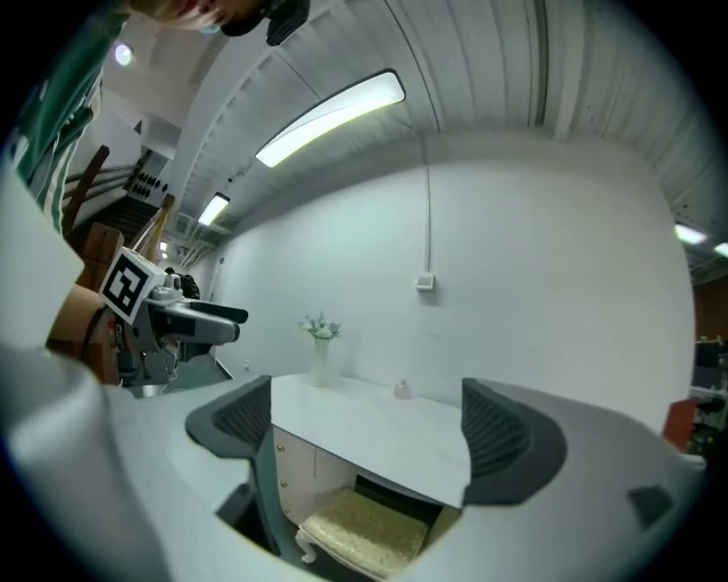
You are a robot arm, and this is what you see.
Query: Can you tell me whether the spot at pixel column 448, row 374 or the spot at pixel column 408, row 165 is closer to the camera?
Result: Between the spot at pixel column 448, row 374 and the spot at pixel column 408, row 165, the lens is nearest to the spot at pixel column 448, row 374.
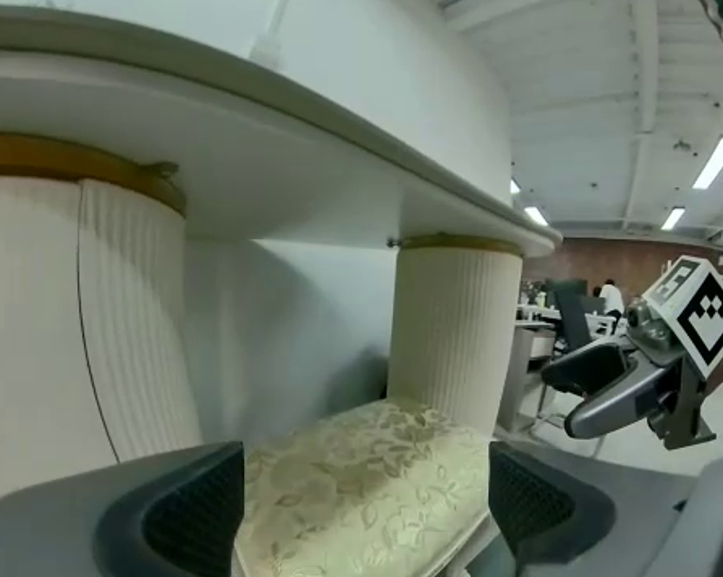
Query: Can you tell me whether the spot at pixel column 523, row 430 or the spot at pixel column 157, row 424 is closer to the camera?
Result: Between the spot at pixel column 523, row 430 and the spot at pixel column 157, row 424, the lens is nearest to the spot at pixel column 157, row 424.
